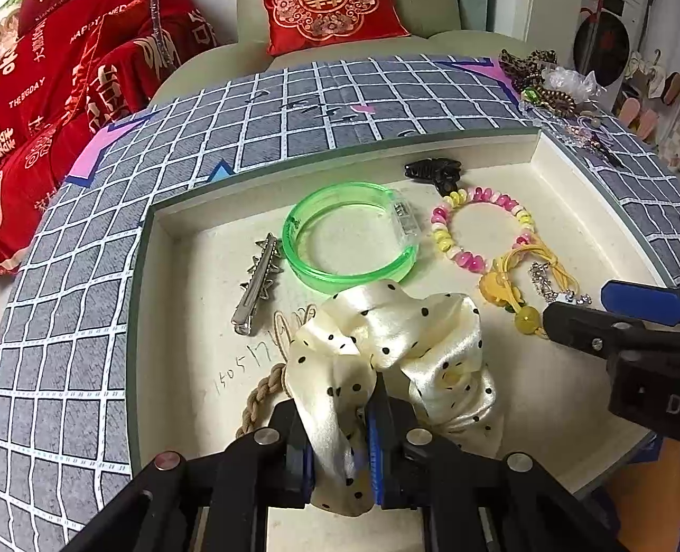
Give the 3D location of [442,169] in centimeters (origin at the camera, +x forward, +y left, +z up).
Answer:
(20.5, -6.9, 7.2)

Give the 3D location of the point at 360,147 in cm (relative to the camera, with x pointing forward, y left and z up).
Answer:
(19.3, -1.3, 8.1)

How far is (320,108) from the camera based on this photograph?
28.9 cm

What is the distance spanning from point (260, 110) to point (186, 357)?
0.864 ft

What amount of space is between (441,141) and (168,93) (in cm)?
64.7

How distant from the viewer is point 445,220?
18.4 cm

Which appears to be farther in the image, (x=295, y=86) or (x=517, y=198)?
(x=295, y=86)

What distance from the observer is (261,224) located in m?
0.200

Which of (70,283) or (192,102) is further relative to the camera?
(192,102)

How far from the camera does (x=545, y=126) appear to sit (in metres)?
0.258

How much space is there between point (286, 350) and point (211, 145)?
0.732ft

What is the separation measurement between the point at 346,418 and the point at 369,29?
3.249 feet

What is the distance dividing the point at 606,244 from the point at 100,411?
1.117 ft

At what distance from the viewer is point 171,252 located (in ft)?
0.626

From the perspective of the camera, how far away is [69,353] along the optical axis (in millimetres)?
162

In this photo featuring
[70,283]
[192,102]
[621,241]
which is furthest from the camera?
[192,102]

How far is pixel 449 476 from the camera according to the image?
0.194 feet

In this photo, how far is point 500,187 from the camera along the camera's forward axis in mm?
208

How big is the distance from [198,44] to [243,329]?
1.455 metres

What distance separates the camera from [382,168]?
204 mm

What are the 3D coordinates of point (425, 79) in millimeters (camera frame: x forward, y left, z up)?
(328, -99, 234)

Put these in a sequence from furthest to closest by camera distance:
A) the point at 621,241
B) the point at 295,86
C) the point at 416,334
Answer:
the point at 295,86
the point at 621,241
the point at 416,334

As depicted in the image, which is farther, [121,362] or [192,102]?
[192,102]
